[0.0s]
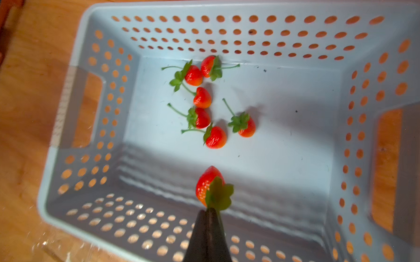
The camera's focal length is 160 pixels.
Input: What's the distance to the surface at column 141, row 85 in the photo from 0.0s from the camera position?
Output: 23.9cm
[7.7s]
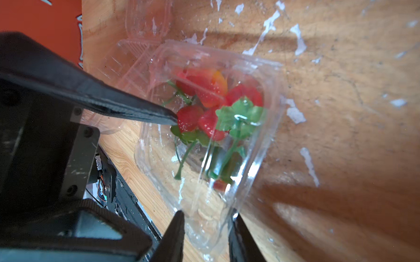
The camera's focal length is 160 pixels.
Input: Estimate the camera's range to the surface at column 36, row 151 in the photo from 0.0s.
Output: 27.9cm
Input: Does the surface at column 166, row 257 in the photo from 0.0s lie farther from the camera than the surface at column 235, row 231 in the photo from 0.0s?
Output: no
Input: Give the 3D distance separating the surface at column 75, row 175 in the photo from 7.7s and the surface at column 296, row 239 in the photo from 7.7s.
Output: 14.9cm
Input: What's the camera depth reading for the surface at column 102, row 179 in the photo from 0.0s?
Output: 21.0cm
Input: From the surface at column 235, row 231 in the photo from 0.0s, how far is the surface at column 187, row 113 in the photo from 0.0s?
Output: 14.6cm
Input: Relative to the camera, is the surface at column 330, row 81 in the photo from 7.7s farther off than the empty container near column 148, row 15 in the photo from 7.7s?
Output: no
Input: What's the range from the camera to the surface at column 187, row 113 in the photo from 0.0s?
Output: 21.6cm
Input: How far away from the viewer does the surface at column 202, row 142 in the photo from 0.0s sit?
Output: 20.9cm
